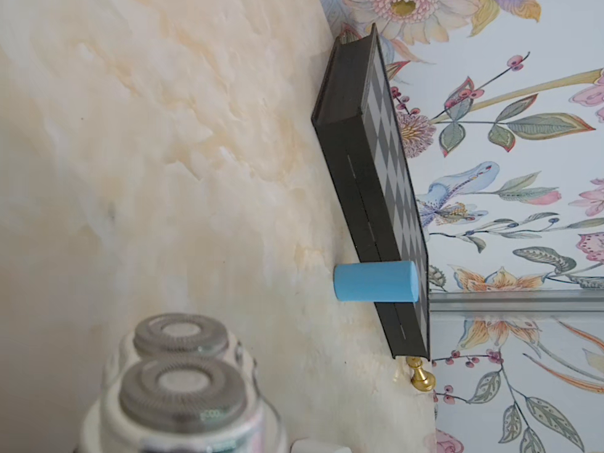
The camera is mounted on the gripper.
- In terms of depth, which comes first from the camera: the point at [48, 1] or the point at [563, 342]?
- the point at [48, 1]
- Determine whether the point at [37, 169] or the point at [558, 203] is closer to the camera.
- the point at [37, 169]
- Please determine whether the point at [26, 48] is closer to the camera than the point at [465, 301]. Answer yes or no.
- yes
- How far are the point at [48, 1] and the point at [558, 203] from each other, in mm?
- approx. 732 millimeters
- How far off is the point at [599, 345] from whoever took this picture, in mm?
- approx. 894 millimeters
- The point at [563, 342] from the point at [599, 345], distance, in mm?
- approx. 46 millimeters
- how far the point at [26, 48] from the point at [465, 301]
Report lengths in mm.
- approx. 964 millimeters
